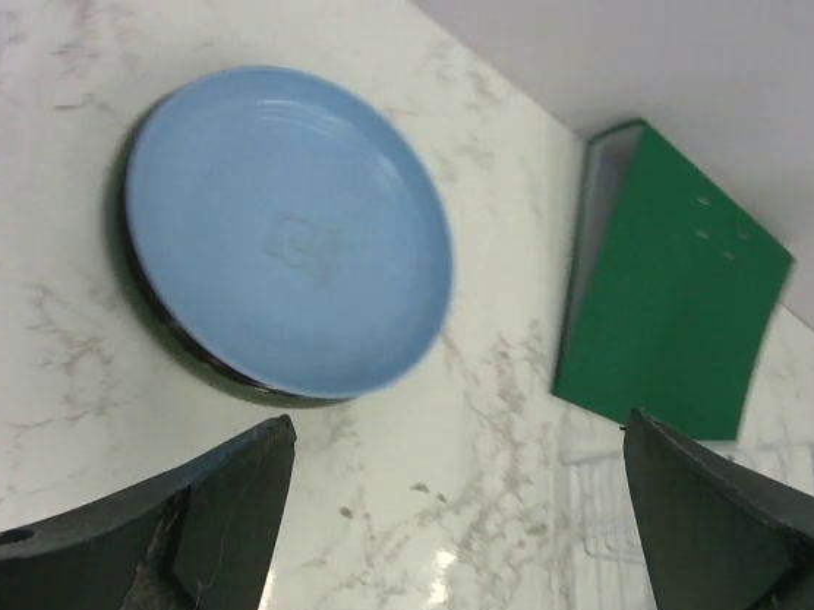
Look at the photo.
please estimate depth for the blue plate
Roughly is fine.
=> 351 mm
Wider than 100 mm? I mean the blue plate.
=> yes
